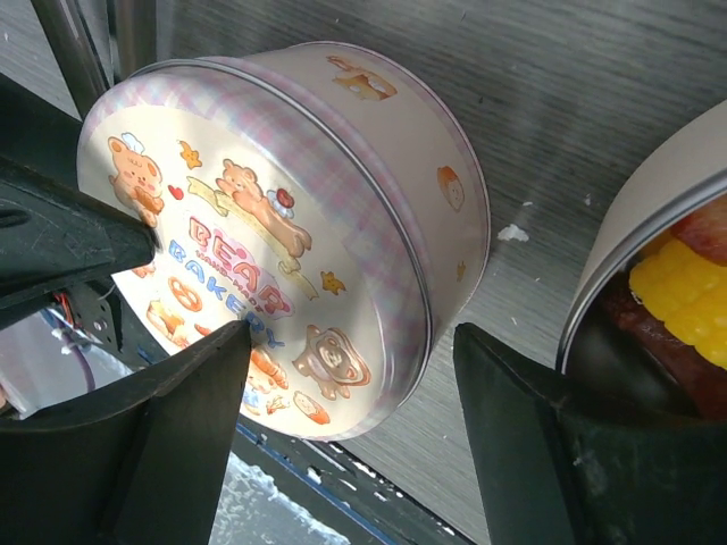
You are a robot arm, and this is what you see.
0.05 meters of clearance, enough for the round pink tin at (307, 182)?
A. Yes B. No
B. No
